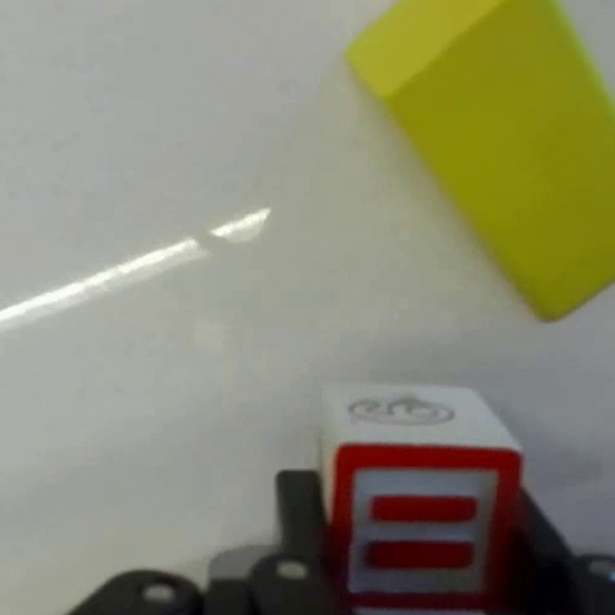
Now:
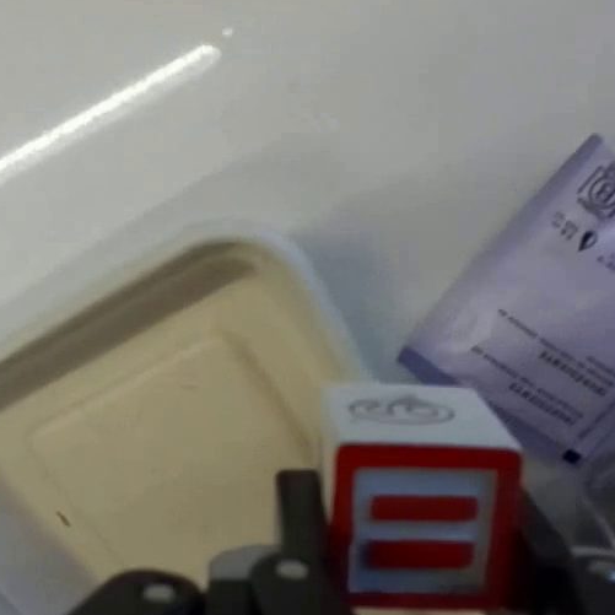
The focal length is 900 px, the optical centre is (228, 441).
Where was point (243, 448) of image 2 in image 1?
out of view
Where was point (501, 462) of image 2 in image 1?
on the gripper
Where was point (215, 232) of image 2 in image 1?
hidden
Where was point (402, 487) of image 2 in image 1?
moved
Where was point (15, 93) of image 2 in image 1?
[87, 405]
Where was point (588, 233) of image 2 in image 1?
out of view
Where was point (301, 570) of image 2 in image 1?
on the gripper
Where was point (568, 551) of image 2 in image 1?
on the gripper
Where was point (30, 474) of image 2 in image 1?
out of view
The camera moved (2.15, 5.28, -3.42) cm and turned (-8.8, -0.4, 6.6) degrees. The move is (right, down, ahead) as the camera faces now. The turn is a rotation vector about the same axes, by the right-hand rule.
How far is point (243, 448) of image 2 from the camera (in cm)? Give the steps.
In image 1: out of view, so can't triangulate
Depth ≈ 27.2 cm
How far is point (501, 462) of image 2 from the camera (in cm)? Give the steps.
In image 1: it moves with the camera, so can't triangulate
Depth ≈ 14.6 cm
